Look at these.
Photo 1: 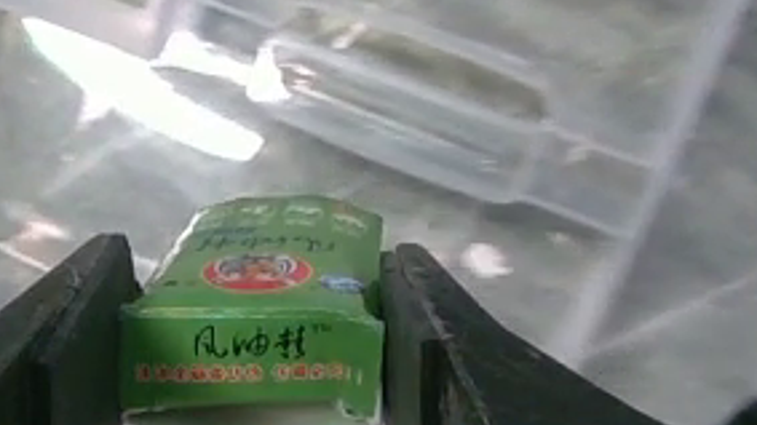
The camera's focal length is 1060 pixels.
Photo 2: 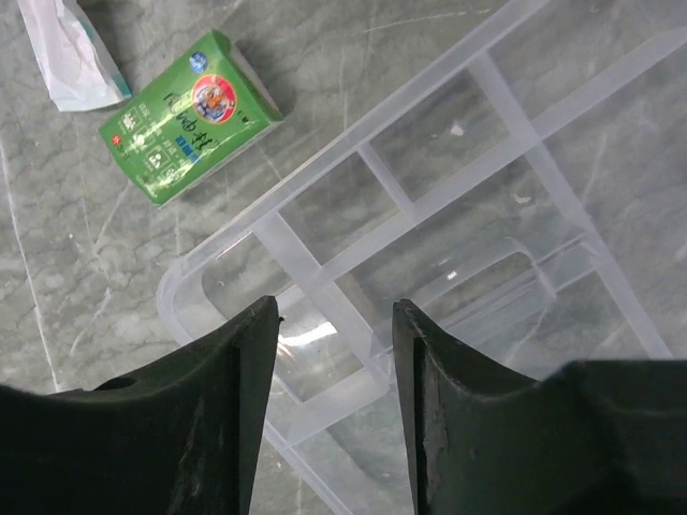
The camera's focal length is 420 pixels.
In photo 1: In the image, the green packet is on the left.
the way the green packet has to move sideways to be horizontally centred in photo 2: right.
